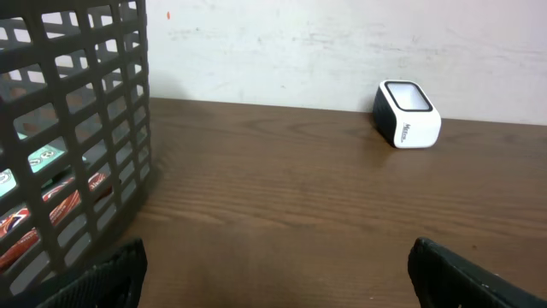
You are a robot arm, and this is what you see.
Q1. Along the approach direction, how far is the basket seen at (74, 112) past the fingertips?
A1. About 10.4cm.

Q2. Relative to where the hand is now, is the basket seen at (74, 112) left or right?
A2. Left.

